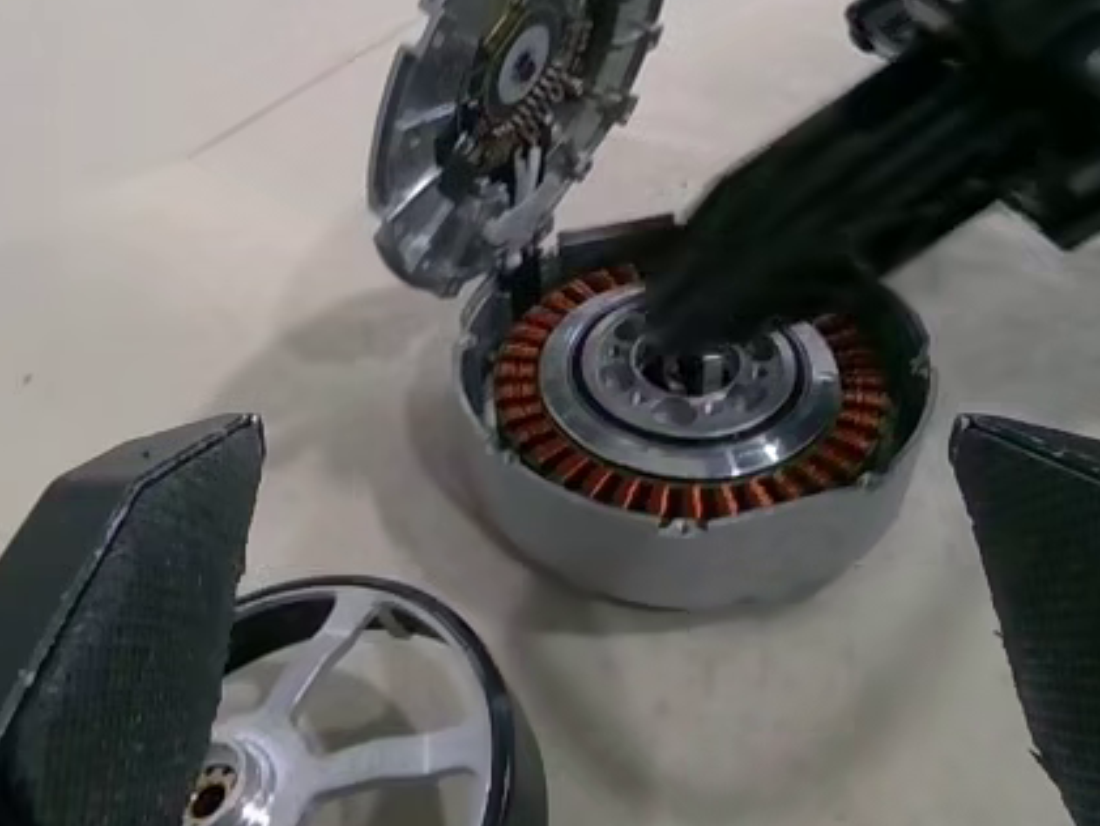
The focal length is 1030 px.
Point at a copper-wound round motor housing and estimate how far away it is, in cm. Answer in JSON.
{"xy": [633, 513], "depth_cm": 16.6}
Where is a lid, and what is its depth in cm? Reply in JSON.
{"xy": [500, 108], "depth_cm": 18.0}
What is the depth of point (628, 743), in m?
0.158
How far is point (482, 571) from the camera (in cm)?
18.7
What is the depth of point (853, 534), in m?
0.176
